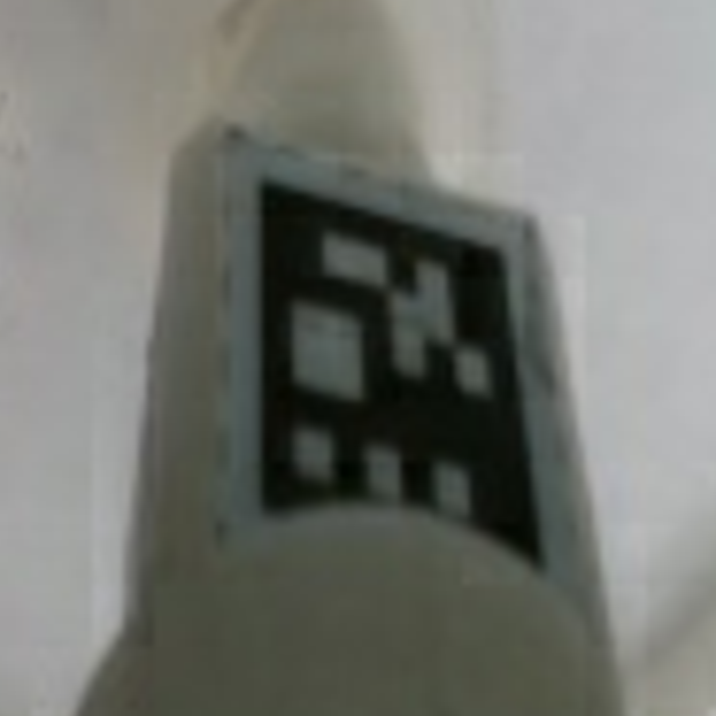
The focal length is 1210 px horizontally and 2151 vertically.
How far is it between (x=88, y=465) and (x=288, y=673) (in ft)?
0.397

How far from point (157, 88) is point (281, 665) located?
5.7cm

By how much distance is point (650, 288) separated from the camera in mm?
181

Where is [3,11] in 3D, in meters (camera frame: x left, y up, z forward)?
(0.046, 0.025, 0.156)

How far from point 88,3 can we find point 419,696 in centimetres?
10.2

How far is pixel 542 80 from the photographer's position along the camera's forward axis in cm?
16.7

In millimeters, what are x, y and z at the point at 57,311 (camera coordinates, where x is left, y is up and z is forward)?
(44, 4, 174)

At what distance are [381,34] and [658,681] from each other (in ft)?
0.396

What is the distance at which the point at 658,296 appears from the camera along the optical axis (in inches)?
7.15

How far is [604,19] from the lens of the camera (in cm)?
16.4

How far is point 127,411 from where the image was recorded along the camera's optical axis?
18.1cm

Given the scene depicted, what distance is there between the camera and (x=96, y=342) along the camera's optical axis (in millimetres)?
177

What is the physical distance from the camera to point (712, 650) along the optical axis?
0.685ft

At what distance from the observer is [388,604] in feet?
0.238

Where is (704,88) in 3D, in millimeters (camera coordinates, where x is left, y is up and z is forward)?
(-47, 20, 169)

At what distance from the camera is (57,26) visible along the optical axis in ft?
0.518

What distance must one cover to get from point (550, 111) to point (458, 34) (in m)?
0.057
